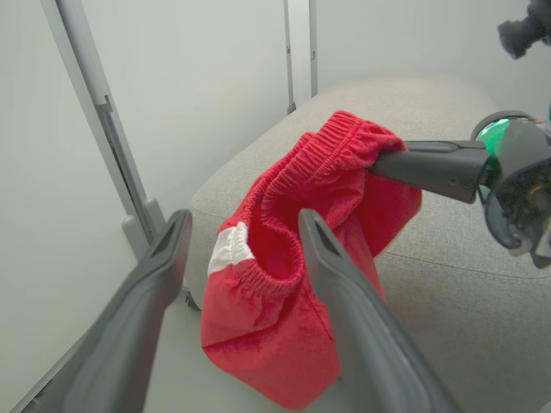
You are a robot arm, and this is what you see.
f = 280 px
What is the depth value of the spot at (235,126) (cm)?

103.1 cm

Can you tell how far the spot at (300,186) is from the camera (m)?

0.164 m

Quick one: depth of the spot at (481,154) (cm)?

14.9 cm

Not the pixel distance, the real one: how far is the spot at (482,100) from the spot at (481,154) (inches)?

27.9 in

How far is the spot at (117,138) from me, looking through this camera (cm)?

58.4 cm

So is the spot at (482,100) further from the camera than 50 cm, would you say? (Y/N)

Y

